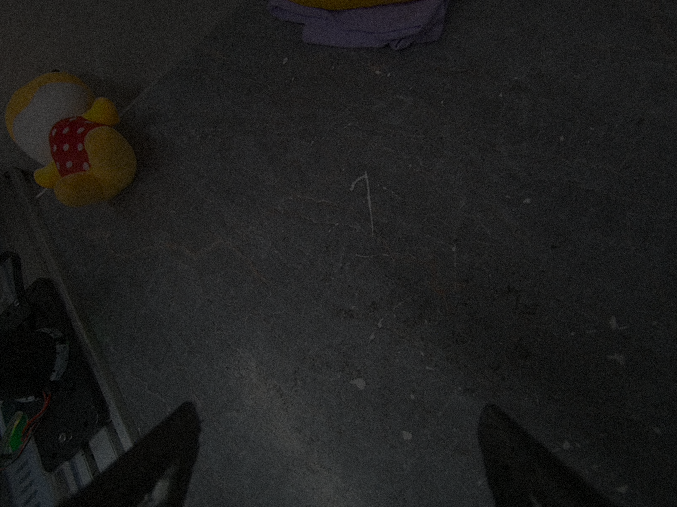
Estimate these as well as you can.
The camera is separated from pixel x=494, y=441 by 3 inches.
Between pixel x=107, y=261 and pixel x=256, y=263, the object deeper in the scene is pixel x=107, y=261.
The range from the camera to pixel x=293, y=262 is 12 inches.
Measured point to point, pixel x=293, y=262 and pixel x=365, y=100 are 8 inches apart.
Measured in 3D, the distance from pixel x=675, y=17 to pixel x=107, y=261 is 26 inches.
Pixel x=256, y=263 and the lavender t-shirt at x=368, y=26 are 11 inches apart.
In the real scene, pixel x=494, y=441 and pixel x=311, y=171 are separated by 11 inches, point to point.
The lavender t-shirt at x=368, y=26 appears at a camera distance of 13 inches.
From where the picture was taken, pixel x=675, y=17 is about 11 inches away.
